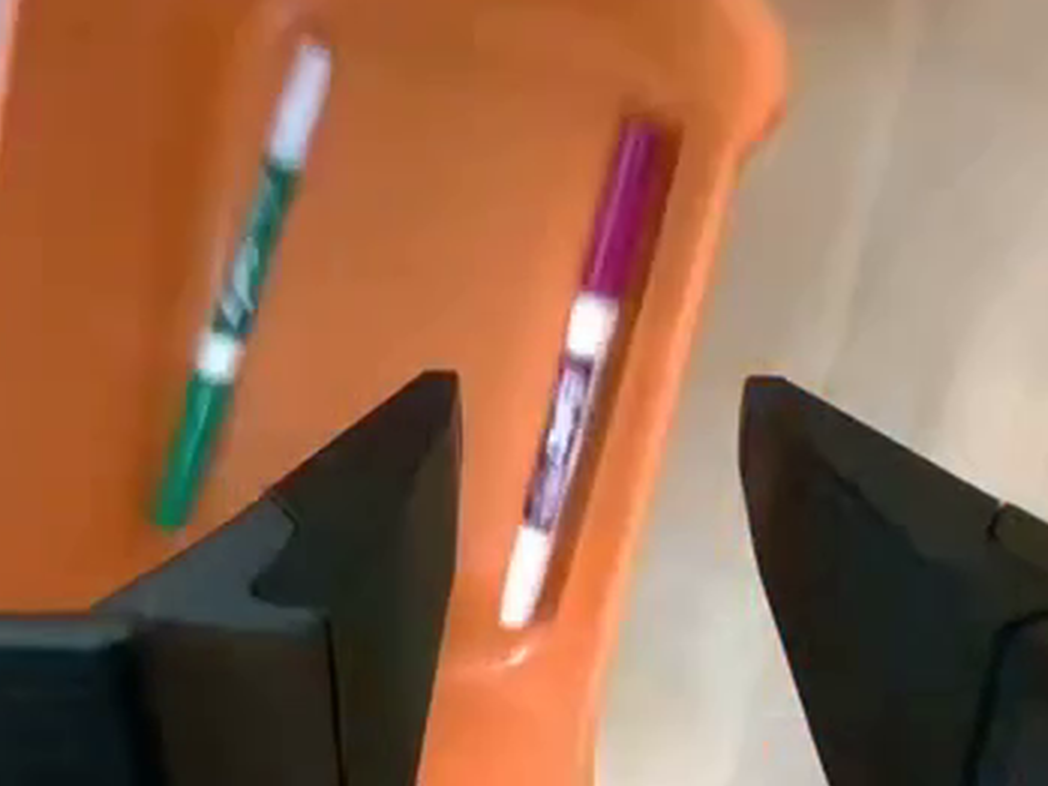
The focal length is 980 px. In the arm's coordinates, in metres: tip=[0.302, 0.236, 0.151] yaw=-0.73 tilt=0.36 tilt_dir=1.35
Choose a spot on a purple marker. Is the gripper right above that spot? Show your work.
Purple marker: at (584, 358)
Where the gripper would land: (662, 335)
Gap right in the image: about -0.022 m
Gap up in the image: about -0.010 m
Image right, in the arm's axes = (cos(yaw), sin(yaw)) = (cos(-0.73), sin(-0.73)) = (0.745, -0.667)
Image up, in the arm's axes = (-sin(yaw), cos(yaw)) = (0.667, 0.745)
Move = gap right * image right + gap up * image up = -0.022 * (0.745, -0.667) + (-0.010) * (0.667, 0.745) = (-0.023, 0.007) m
Target = tip + move = (0.302, 0.236) + (-0.023, 0.007) = (0.279, 0.243) m
Distance to move = sqrt((-0.023)^2 + 0.007^2) = 0.024 m
Lined up (within 0.02 m)? 0.024 >= 0.02, so no
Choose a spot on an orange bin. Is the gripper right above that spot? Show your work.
Orange bin: at (100, 160)
Where the gripper would land: (662, 335)
Gap right in the image: about -0.121 m
Gap up in the image: about 0.038 m
Image right, in the arm's axes = (cos(yaw), sin(yaw)) = (cos(-0.73), sin(-0.73)) = (0.745, -0.667)
Image up, in the arm's axes = (-sin(yaw), cos(yaw)) = (0.667, 0.745)
Move = gap right * image right + gap up * image up = -0.121 * (0.745, -0.667) + 0.038 * (0.667, 0.745) = (-0.065, 0.109) m
Target = tip + move = (0.302, 0.236) + (-0.065, 0.109) = (0.237, 0.345) m
Distance to move = sqrt((-0.065)^2 + 0.109^2) = 0.127 m
Lined up (within 0.02 m)? 0.127 >= 0.02, so no
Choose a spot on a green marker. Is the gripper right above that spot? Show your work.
Green marker: at (235, 295)
Where the gripper would land: (662, 335)
Gap right in the image: about -0.111 m
Gap up in the image: about 0.005 m
Image right, in the arm's axes = (cos(yaw), sin(yaw)) = (cos(-0.73), sin(-0.73)) = (0.745, -0.667)
Image up, in the arm's axes = (-sin(yaw), cos(yaw)) = (0.667, 0.745)
Move = gap right * image right + gap up * image up = -0.111 * (0.745, -0.667) + 0.005 * (0.667, 0.745) = (-0.079, 0.078) m
Target = tip + move = (0.302, 0.236) + (-0.079, 0.078) = (0.223, 0.314) m
Distance to move = sqrt((-0.079)^2 + 0.078^2) = 0.111 m
Lined up (within 0.02 m)? 0.111 >= 0.02, so no
